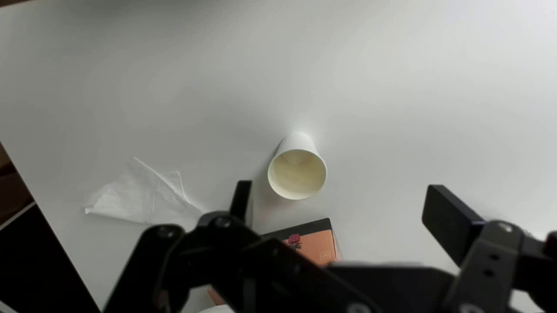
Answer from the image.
If you measured from the camera, how much farther would the spot at <426, 75> be than the spot at <464, 297>? (in inches) A rough figure will do. Digits only.
17
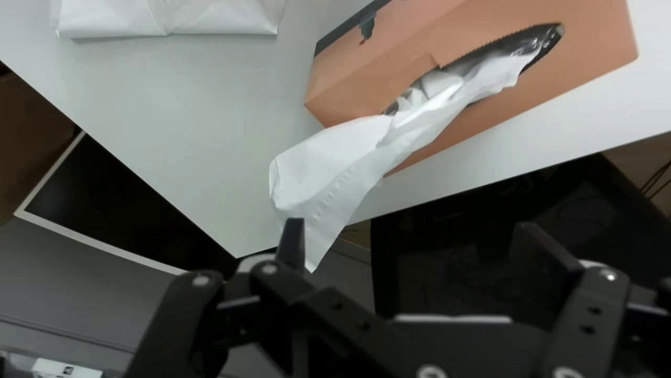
If you measured from the camera, how much farther would the spot at <349, 233> be than the spot at <55, 163>? (in inches) A rough figure will do. Digits only.
23
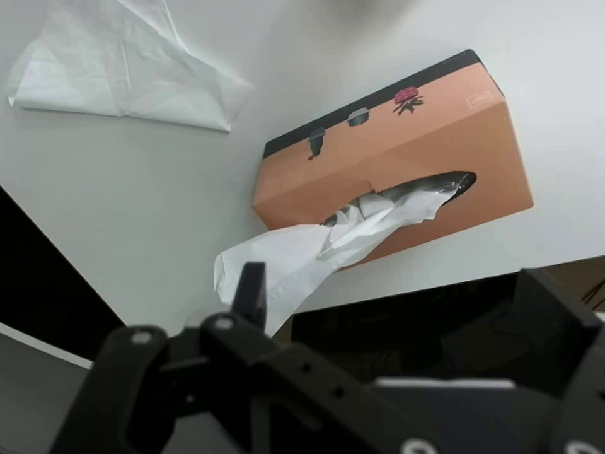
If you measured from the camera, how much farther would the spot at <17, 366> be than the spot at <109, 50>? (in inches) A rough figure will do. Digits only.
26
